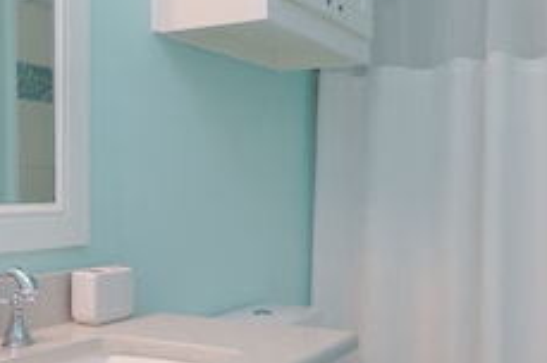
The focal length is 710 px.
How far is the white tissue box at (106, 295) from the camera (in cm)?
127.1
